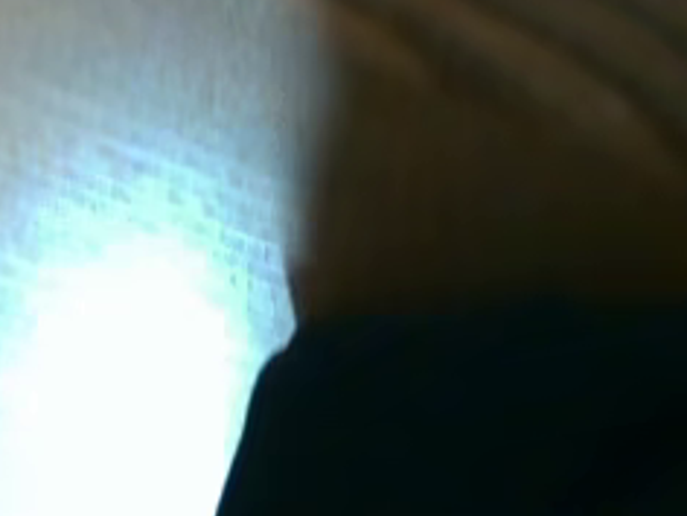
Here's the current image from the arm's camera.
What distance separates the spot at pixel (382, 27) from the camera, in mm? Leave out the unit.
183
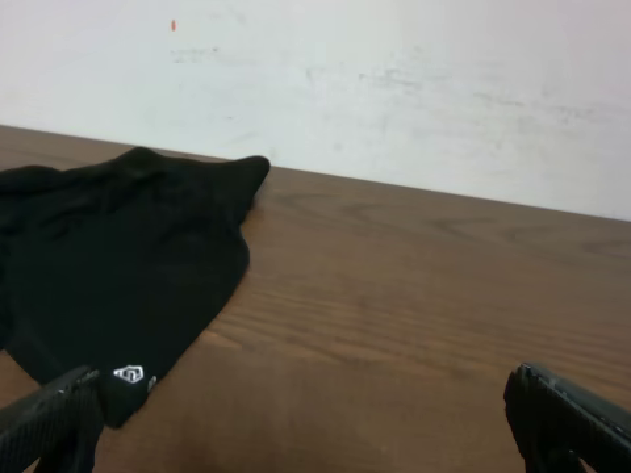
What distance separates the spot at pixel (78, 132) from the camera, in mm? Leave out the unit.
606
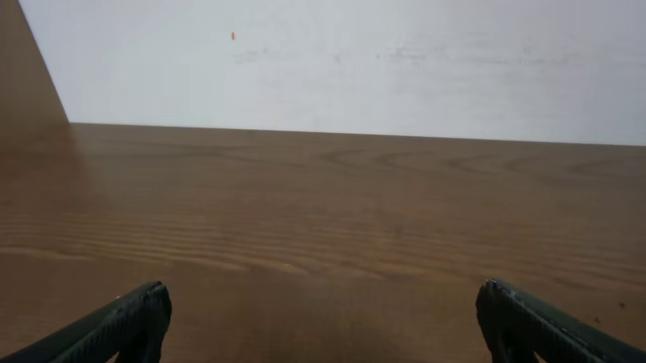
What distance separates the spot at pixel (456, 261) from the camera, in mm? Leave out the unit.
339
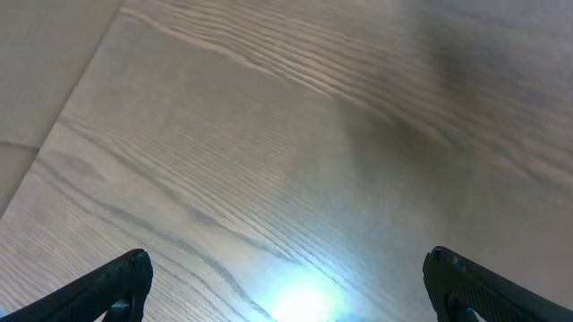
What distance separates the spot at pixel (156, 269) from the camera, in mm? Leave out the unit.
356
